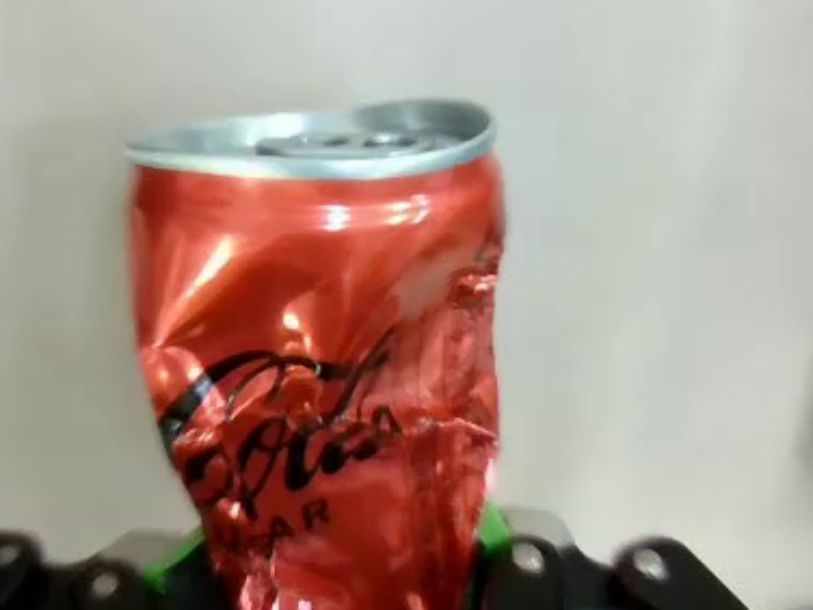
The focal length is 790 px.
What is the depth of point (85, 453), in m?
0.182
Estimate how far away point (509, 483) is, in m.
0.204
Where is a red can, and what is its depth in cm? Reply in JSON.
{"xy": [318, 252], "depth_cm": 10.3}
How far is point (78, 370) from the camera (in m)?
0.177
